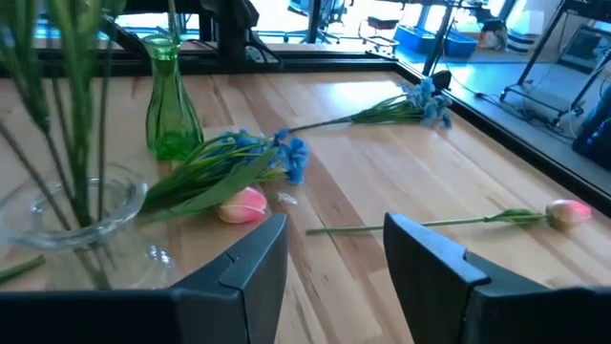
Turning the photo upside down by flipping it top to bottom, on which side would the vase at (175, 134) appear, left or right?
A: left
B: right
A
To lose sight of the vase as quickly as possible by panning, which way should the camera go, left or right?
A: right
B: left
A
